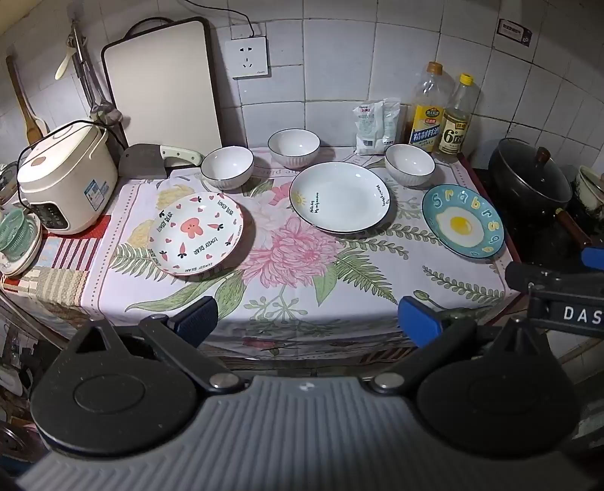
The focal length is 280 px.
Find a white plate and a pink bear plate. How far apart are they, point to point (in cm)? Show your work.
White plate: at (341, 196), depth ≈ 58.8 cm
Pink bear plate: at (195, 233), depth ≈ 53.1 cm
Difference in the image plane ≈ 30.4 cm
Depth difference = 58.8 − 53.1 = 5.7 cm
Straight-line distance = √(difference in the image plane² + depth difference²) = √(30.4² + 5.7²) = 30.9 cm
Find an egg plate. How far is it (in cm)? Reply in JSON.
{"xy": [463, 220], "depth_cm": 54.4}
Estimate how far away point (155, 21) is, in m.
0.41
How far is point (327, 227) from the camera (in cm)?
53.1
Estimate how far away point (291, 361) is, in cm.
62.1
